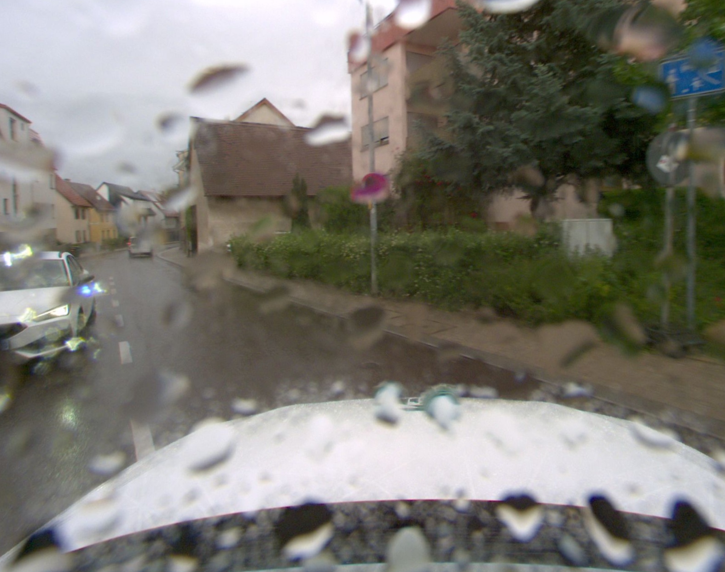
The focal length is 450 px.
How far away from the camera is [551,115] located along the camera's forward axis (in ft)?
23.7

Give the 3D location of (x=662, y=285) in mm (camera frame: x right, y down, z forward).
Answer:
(3769, 9, 5253)

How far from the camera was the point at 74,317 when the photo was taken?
6.80 m

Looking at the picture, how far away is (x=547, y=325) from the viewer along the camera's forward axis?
6252 millimetres

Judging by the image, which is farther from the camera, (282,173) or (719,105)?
(282,173)

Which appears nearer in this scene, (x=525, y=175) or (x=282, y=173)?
(x=525, y=175)

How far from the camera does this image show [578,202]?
14070mm

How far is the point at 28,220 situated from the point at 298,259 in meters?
35.5

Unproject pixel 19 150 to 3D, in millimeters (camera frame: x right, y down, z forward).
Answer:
(-26297, -10604, 36830)

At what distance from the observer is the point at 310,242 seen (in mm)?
13629

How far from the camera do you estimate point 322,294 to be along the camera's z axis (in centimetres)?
1126

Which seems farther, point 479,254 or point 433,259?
point 433,259

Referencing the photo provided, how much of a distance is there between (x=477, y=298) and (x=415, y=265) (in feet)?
5.15

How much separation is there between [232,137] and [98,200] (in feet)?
159

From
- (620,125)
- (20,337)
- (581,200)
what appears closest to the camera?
(20,337)

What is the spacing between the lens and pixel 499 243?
7.41 metres

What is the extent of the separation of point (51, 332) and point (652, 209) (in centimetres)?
1363

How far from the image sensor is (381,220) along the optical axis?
19.2m

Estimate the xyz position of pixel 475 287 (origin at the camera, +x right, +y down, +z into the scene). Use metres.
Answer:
(1.99, 0.02, 7.61)

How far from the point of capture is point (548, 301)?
6110 millimetres

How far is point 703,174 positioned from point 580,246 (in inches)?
391

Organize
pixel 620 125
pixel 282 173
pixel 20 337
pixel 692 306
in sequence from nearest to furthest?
pixel 692 306
pixel 20 337
pixel 620 125
pixel 282 173

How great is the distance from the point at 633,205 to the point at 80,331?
13.3 metres
